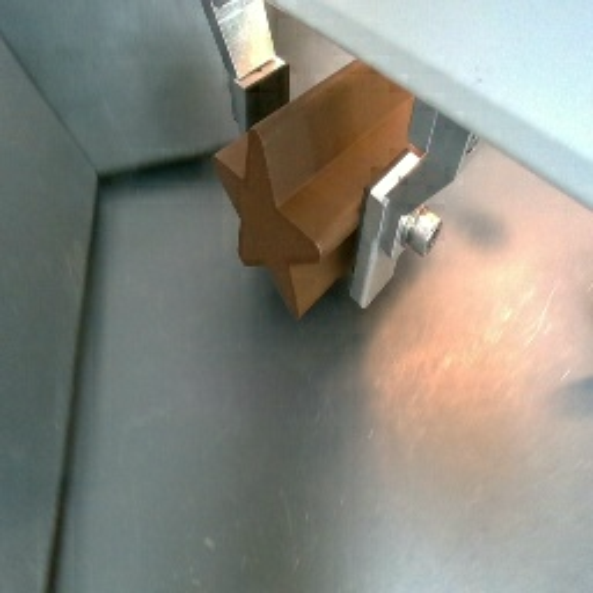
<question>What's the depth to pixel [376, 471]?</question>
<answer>The distance between the lens and pixel [376, 471] is 120 millimeters.</answer>
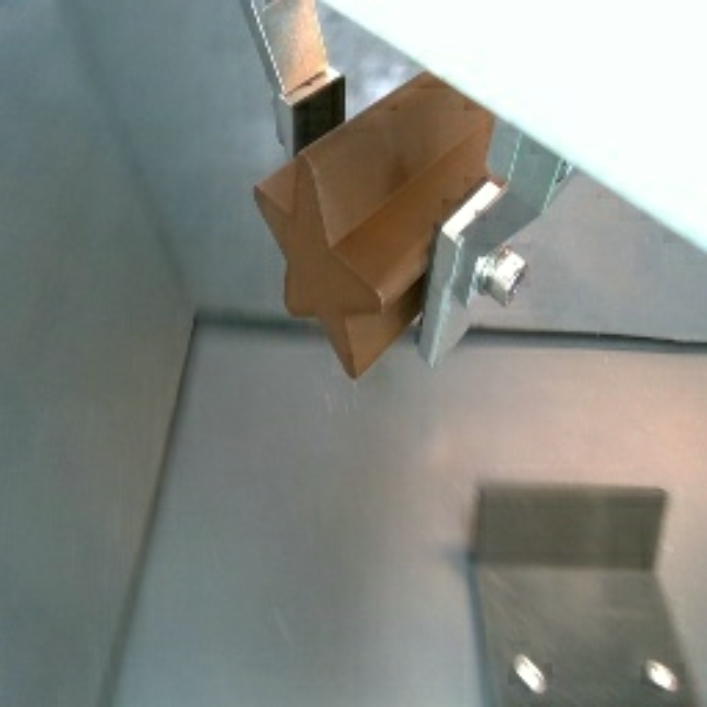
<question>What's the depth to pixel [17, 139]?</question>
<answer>The distance between the lens and pixel [17, 139] is 266 millimeters.</answer>
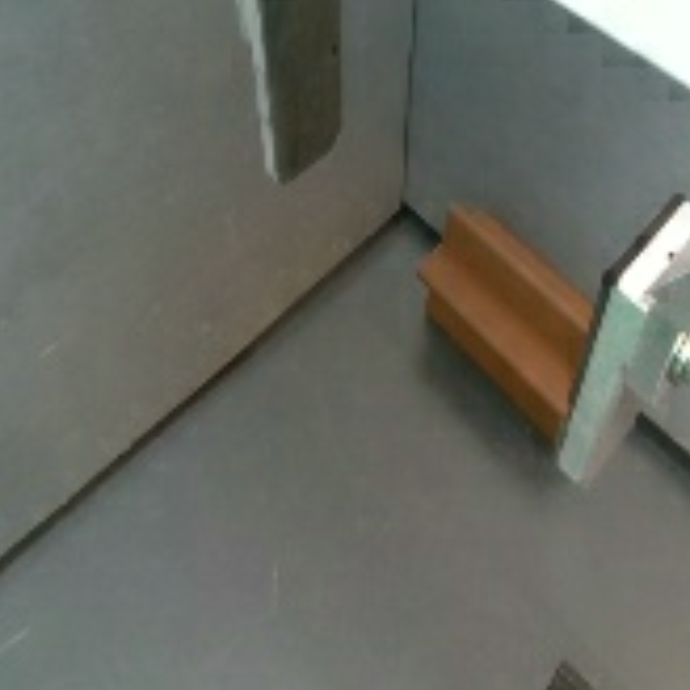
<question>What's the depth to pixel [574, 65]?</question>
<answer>The distance between the lens and pixel [574, 65] is 356 millimeters.</answer>
